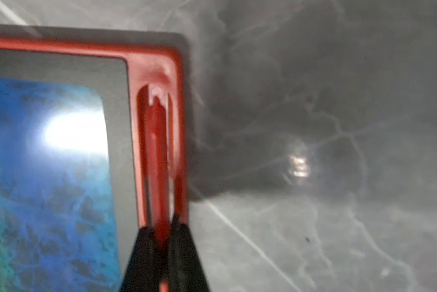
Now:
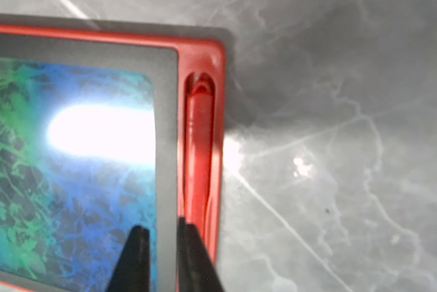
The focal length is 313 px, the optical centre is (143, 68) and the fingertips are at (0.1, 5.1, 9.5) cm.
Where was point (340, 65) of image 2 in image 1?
[316, 74]
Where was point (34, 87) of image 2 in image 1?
out of view
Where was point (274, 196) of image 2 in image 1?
[248, 223]
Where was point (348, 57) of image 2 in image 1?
[324, 65]
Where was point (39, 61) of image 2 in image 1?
out of view
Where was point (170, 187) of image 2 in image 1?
[130, 214]
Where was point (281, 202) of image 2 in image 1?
[256, 230]
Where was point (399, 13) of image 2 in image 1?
[382, 12]
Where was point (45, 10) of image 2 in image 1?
out of view
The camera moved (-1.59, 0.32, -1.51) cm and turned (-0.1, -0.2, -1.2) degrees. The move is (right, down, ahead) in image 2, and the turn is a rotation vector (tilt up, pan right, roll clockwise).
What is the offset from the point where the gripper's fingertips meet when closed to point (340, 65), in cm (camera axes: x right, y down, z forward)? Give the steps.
Match in image 1: (316, 74)
Lens distortion: small
Corrected for the turn = (316, 74) rotated by (0.1, 0.2, 1.2) degrees = (317, 77)
Parallax in x = 317 - 340 = -23 px
Pixels from centre = 317 - 143 = 174 px
Depth = (focal length * move right - pixels from centre * move ahead) / parallax = (313 * (-1.59) - 174 * (-1.51)) / (-23) = (-497.67 - (-262.74)) / (-23) = -234.93 / (-23) = 10.2 cm
Right of the camera = (x - centre x) * depth / focal length = (340 - 143) * 10.2 / 313 = 6.4 cm
Down from the camera = (y - centre y) * depth / focal length = (65 - 68) * 10.2 / 313 = -0.1 cm
From the fingertips = (right, down, depth) - fingertips = (6.4, -0.1, 10.2) - (0.1, 5.1, 9.5) = (6.3, -5.2, 0.7) cm
Between the fingers? no
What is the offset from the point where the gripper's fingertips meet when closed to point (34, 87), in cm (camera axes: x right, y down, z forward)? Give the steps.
Match in image 1: out of view, so can't triangulate
Estimated depth ~ 12.7 cm
Right of the camera = (x - centre x) * depth / focal length = (34 - 143) * 12.7 / 313 = -4.4 cm
Down from the camera = (y - centre y) * depth / focal length = (87 - 68) * 12.7 / 313 = 0.8 cm
From the fingertips = (right, down, depth) - fingertips = (-4.4, 0.8, 12.7) - (0.1, 5.1, 9.5) = (-4.5, -4.3, 3.2) cm
Between the fingers? no
